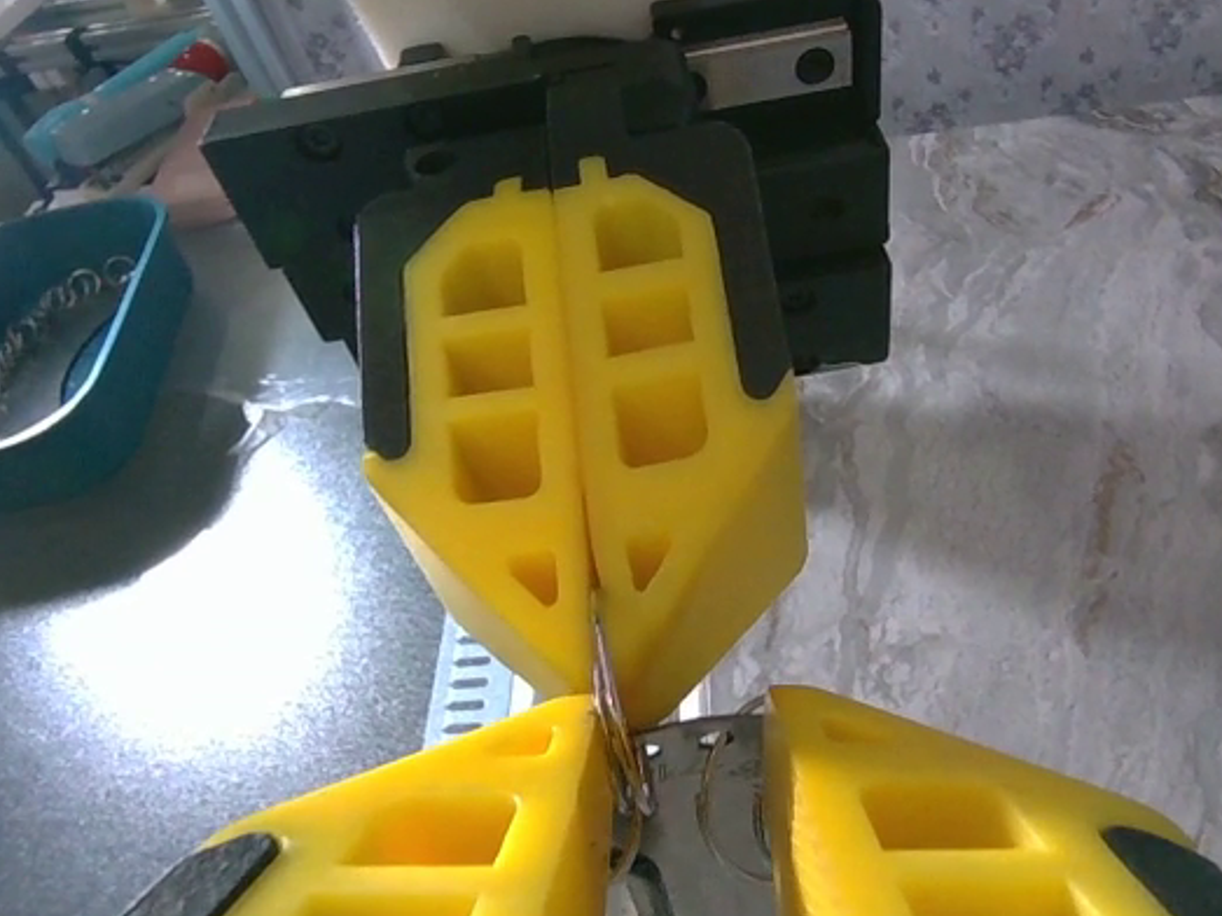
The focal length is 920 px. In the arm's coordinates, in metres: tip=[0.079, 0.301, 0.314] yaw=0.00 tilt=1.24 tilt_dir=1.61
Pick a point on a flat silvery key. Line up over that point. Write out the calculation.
Flat silvery key: pixel (741, 823)
Spot straight below the gripper: (698, 761)
Error right in the picture ≈ 0.004 m
Error up in the picture ≈ -0.005 m
Picture right, in the arm's axes = (cos(yaw), sin(yaw)) = (cos(0.00), sin(0.00)) = (1.000, 0.000)
Picture up, in the arm's axes = (-sin(yaw), cos(yaw)) = (0.000, 1.000)
Move = error right · picture right + error up · picture up = 0.004 · (1.000, 0.000) + (-0.005) · (0.000, 1.000) = (0.004, -0.005) m
New position = tip + move = (0.079, 0.301) + (0.004, -0.005) = (0.083, 0.296) m
Distance to move = √(0.004² + (-0.005)²) = 0.006 m
Lined up to begin with (within 0.02 m)? 0.006 < 0.02, so yes
